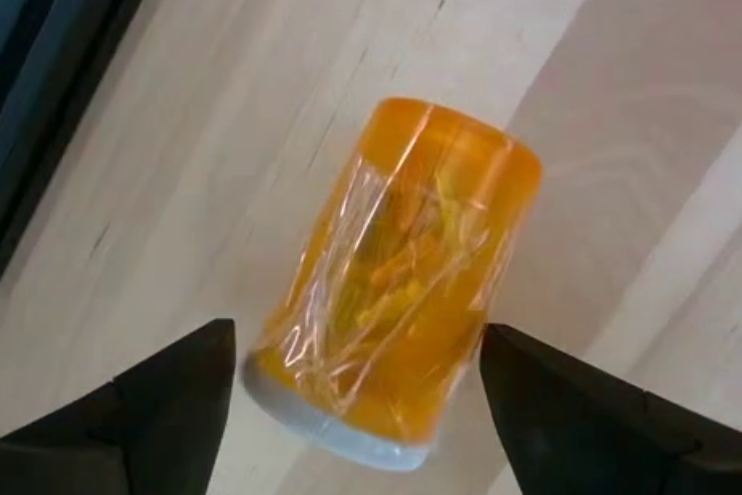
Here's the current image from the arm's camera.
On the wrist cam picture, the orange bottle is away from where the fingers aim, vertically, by 1.9cm up.
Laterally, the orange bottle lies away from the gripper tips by 0.6cm right.
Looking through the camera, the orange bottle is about 9.9cm away.
